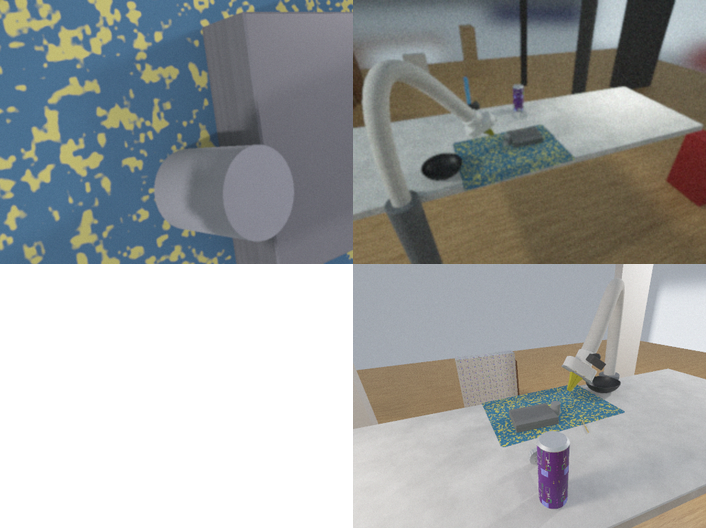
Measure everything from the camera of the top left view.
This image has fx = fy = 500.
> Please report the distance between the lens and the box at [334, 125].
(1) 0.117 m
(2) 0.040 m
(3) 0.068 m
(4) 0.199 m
4
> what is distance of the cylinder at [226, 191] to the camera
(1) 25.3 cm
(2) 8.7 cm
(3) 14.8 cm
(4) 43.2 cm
3
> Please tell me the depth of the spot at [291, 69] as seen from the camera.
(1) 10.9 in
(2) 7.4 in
2
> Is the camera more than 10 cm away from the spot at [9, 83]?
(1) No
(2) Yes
2
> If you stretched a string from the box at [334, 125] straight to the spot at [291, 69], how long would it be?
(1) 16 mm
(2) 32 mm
2
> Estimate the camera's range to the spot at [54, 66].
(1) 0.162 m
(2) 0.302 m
1
